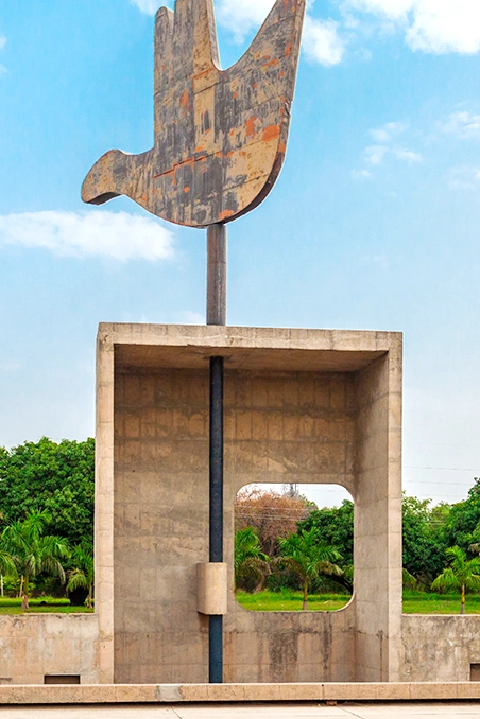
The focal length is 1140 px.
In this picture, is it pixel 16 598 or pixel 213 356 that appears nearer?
pixel 213 356

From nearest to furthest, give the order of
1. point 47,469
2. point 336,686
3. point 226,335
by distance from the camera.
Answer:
1. point 336,686
2. point 226,335
3. point 47,469

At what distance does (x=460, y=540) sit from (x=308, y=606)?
10.9 meters

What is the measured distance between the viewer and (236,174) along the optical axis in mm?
20006

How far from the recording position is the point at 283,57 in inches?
754

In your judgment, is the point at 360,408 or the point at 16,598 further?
the point at 16,598

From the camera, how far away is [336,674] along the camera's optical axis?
73.3 ft

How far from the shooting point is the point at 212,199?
2041 centimetres

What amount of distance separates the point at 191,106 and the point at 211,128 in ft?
2.57

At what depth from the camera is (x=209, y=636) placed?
2028cm

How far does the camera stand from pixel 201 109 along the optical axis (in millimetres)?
20673

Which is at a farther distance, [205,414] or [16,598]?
[16,598]

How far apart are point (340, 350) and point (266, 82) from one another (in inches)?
193

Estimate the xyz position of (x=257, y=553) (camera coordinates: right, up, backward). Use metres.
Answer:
(0.89, -9.81, -57.86)

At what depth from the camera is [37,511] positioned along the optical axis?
192ft

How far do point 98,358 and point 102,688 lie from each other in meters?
7.85

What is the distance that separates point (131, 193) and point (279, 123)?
4183mm

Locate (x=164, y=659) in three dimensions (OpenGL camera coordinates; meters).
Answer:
(-1.44, -5.70, -21.72)

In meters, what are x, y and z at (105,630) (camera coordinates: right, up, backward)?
(-2.25, -4.55, -19.17)

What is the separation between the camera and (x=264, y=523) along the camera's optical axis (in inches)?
2966

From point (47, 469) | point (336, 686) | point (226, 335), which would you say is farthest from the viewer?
point (47, 469)

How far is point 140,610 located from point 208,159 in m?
8.63

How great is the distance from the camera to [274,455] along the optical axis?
75.3 ft
